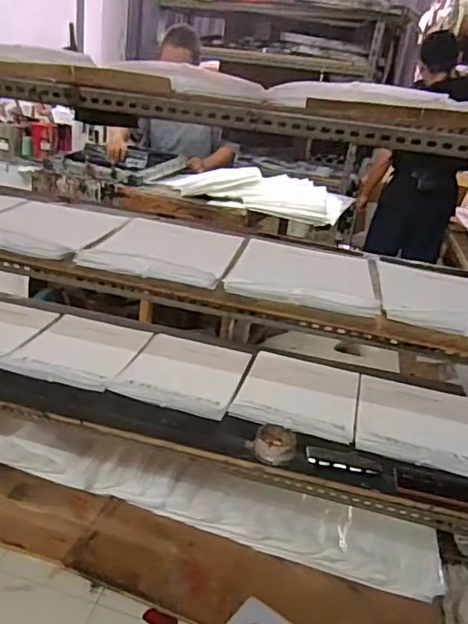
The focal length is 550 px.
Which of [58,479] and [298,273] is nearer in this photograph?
[298,273]

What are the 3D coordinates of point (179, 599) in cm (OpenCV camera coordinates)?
(-14.7, 77.6, 144.0)

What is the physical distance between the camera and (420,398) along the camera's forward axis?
1.580m

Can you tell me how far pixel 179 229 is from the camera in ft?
4.753

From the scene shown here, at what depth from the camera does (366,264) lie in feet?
4.917

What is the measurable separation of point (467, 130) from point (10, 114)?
2.239 m

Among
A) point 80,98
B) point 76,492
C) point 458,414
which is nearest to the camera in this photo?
point 80,98

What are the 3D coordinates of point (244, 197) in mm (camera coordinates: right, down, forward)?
(35, -437, 2177)

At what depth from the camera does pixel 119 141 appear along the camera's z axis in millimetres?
2595

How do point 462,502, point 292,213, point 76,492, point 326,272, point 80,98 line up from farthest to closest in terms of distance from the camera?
point 292,213 > point 76,492 > point 326,272 > point 462,502 > point 80,98

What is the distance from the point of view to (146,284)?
114.5 cm

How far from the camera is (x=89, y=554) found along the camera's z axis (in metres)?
1.494

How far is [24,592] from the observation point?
1352mm

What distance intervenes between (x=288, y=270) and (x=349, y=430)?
16.74 inches

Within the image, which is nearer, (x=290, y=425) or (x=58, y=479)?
(x=290, y=425)

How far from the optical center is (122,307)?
292.2 centimetres

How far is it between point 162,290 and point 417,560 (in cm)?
108.3

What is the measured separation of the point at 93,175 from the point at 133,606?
1682 mm

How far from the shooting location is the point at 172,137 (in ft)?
9.229

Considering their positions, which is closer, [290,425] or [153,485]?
[290,425]

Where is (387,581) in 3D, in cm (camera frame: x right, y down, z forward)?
(42.5, 75.0, 152.9)

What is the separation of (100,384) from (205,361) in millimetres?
334

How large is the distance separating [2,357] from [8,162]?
1357mm
